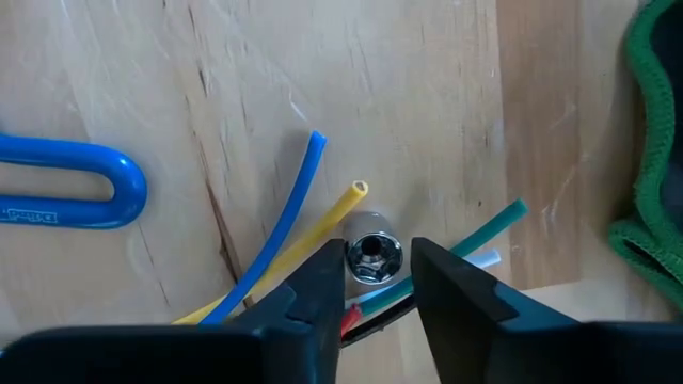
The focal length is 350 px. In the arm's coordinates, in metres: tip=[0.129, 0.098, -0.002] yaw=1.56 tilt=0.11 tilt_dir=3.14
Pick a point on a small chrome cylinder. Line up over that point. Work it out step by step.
Small chrome cylinder: at (374, 245)
Spot straight below the gripper: (382, 253)
Gap right in the picture ≈ -0.003 m
Gap up in the picture ≈ 0.005 m
Picture right, in the arm's axes = (cos(yaw), sin(yaw)) = (cos(1.56), sin(1.56)) = (0.011, 1.000)
Picture up, in the arm's axes = (-sin(yaw), cos(yaw)) = (-1.000, 0.011)
Move = gap right · picture right + gap up · picture up = -0.003 · (0.011, 1.000) + 0.005 · (-1.000, 0.011) = (-0.005, -0.003) m
Goal = tip + move = (0.129, 0.098) + (-0.005, -0.003) = (0.124, 0.095) m
Length of the move = √((-0.005)² + (-0.003)²) = 0.006 m
Lined up before the move (within 0.02 m)? 0.006 < 0.02, so yes
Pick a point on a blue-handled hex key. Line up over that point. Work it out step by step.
Blue-handled hex key: at (25, 150)
Spot straight below the gripper: (382, 253)
Gap right in the picture ≈ -0.108 m
Gap up in the picture ≈ 0.031 m
Picture right, in the arm's axes = (cos(yaw), sin(yaw)) = (cos(1.56), sin(1.56)) = (0.011, 1.000)
Picture up, in the arm's axes = (-sin(yaw), cos(yaw)) = (-1.000, 0.011)
Move = gap right · picture right + gap up · picture up = -0.108 · (0.011, 1.000) + 0.031 · (-1.000, 0.011) = (-0.032, -0.108) m
Goal = tip + move = (0.129, 0.098) + (-0.032, -0.108) = (0.097, -0.010) m
Length of the move = √((-0.032)² + (-0.108)²) = 0.113 m
Lined up before the move (within 0.02 m)? 0.113 ≥ 0.02, so no
